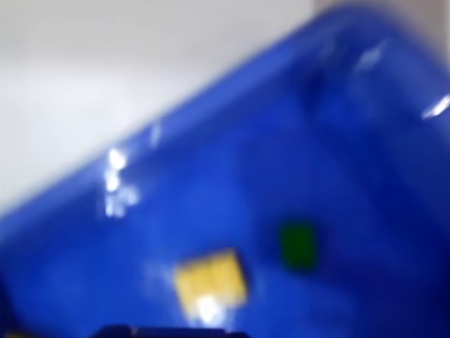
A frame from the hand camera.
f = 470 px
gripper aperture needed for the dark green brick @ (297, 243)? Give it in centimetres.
I'd say 1.4 centimetres.
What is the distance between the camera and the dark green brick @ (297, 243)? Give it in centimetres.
Somewhere near 18.0 centimetres.
